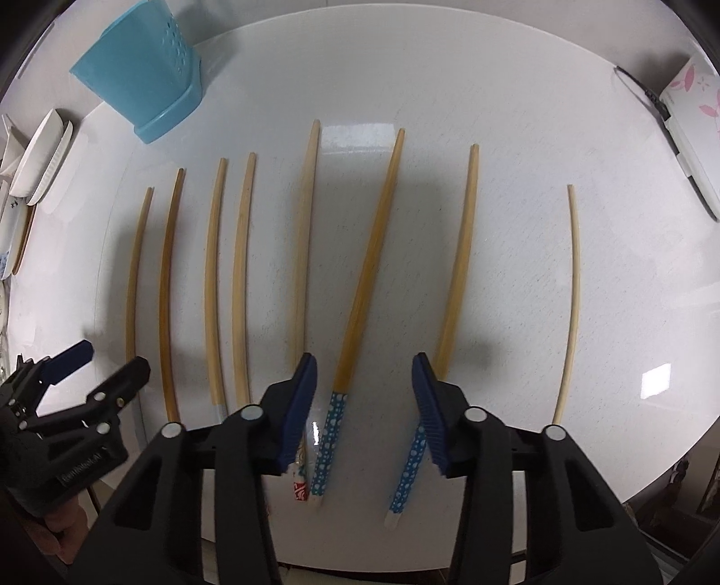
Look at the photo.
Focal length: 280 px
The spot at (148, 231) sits 161 millimetres from the camera.
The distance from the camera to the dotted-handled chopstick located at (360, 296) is 143 millimetres.
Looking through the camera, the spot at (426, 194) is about 152 millimetres away.
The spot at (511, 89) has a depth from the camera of 165 millimetres.
